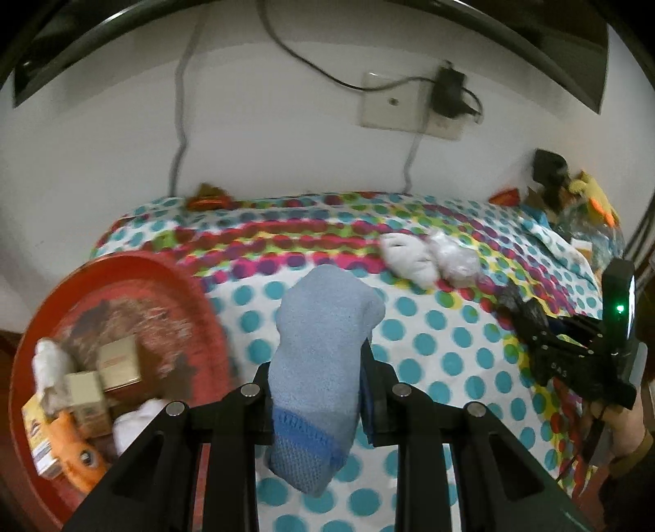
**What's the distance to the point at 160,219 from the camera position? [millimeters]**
It's roughly 294 mm from the lens.

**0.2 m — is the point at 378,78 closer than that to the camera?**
no

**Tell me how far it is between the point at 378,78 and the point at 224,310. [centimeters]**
34.5 cm or so.

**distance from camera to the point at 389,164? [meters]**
About 0.364 m.

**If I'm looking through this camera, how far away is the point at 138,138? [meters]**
Estimated at 0.254 m.

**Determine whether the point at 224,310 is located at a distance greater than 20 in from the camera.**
no

